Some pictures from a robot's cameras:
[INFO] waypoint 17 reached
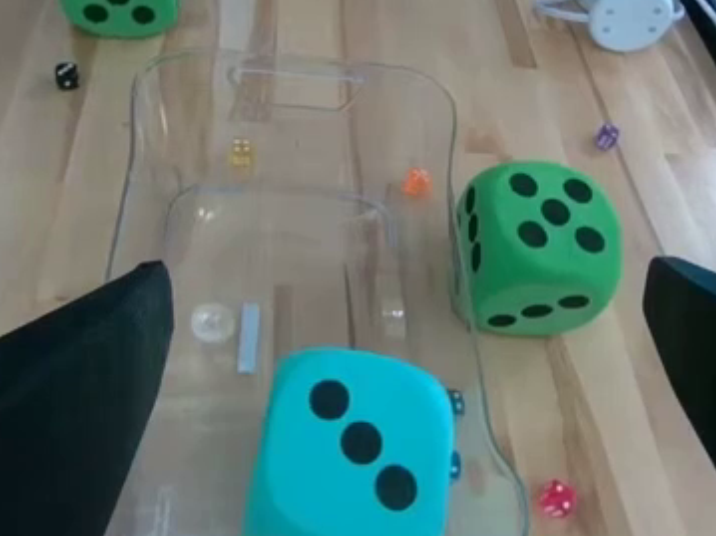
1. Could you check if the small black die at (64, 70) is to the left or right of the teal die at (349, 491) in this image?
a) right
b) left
b
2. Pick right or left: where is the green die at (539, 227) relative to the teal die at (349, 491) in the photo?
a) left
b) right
b
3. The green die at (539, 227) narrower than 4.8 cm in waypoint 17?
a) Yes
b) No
b
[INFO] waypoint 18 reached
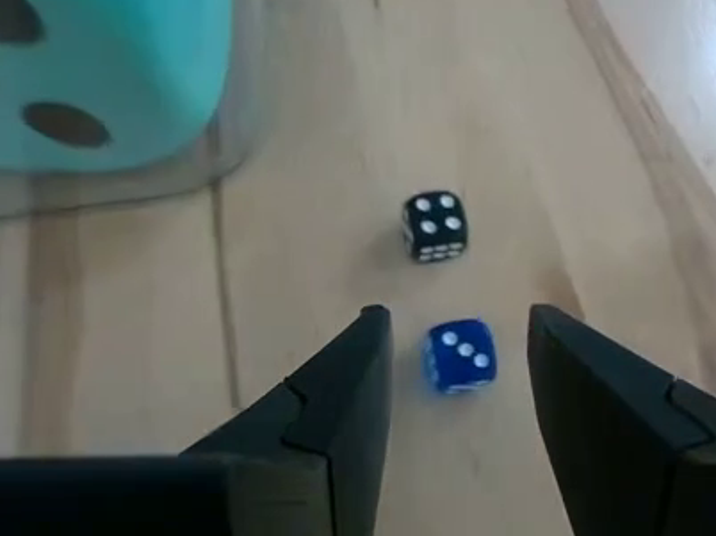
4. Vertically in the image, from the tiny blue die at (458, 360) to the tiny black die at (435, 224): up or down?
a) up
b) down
a
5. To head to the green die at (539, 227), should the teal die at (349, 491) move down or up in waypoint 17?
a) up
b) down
a
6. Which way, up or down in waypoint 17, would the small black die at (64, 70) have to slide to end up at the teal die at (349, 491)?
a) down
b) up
a
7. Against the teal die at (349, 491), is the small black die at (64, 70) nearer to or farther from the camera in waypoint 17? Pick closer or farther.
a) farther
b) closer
a
